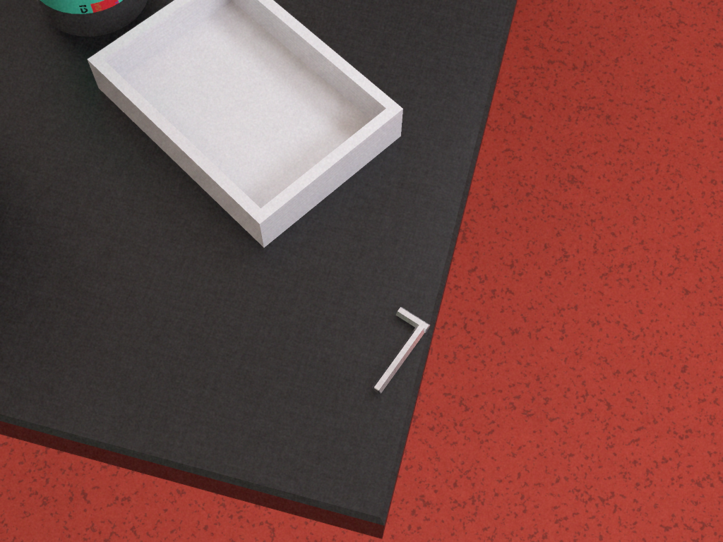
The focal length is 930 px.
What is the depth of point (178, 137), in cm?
37.6
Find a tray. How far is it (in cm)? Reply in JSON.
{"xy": [248, 106], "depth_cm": 40.4}
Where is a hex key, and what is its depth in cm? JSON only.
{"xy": [403, 350], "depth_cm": 35.4}
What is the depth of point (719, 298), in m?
1.134
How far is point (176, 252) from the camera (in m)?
0.376
